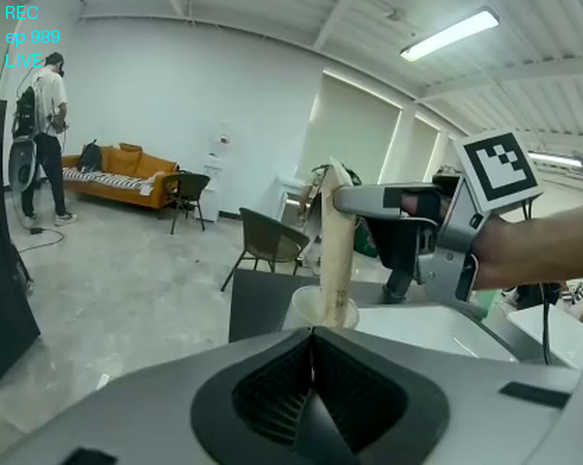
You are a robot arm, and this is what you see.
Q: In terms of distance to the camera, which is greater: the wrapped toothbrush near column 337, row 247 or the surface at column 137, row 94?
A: the surface at column 137, row 94
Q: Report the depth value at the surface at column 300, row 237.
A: 4.5 ft
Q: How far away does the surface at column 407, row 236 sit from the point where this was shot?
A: 0.6 ft
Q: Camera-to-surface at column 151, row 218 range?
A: 7.7 ft
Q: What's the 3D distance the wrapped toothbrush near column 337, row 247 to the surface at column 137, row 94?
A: 11.7 ft
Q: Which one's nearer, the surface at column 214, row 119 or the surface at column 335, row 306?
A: the surface at column 335, row 306
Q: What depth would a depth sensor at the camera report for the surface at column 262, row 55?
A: 8.0 ft
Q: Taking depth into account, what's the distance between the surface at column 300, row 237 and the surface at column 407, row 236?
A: 3.8 ft
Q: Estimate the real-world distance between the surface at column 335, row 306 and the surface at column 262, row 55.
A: 11.2 ft
